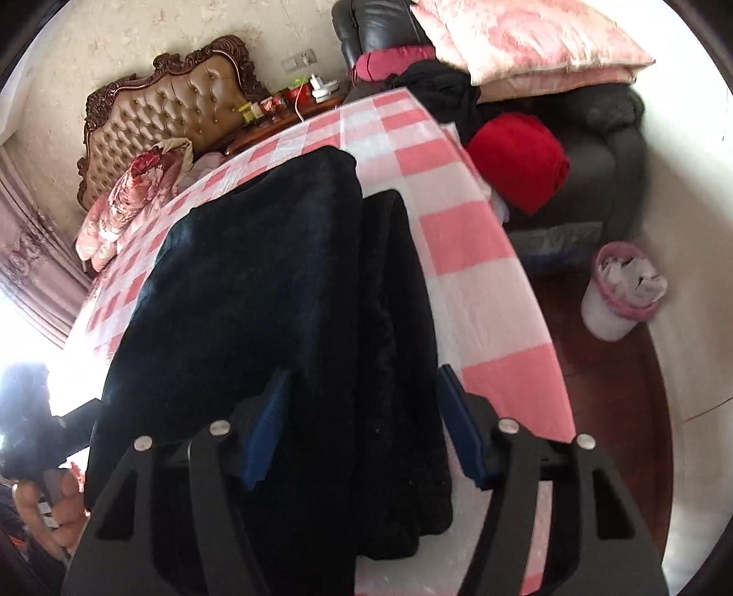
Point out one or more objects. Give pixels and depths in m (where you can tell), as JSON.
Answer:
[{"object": "dark leather armchair", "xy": [614, 137]}, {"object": "tufted brown headboard", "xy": [183, 96], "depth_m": 1.025}, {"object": "black pants", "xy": [274, 284], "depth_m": 0.142}]

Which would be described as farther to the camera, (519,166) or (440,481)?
(519,166)

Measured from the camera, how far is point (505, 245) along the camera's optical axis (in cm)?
15.8

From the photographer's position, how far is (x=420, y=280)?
149 millimetres

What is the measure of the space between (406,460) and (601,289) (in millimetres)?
787

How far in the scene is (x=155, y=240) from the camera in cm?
42.2

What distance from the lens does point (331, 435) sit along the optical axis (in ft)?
0.313

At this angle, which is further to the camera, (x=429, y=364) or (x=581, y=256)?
(x=581, y=256)

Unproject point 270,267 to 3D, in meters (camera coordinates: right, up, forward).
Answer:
(-0.052, 0.019, 0.149)

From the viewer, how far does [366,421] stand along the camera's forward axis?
10.3 cm

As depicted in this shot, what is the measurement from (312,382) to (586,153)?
74.5 centimetres

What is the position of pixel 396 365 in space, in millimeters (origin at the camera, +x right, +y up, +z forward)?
(13, -27, 120)

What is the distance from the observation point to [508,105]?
0.535 meters

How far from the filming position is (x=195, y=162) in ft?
4.257

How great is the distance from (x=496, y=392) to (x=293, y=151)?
0.390m

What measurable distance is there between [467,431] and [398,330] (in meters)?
0.064

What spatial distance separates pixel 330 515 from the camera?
81 millimetres

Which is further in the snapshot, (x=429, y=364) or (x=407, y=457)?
(x=429, y=364)
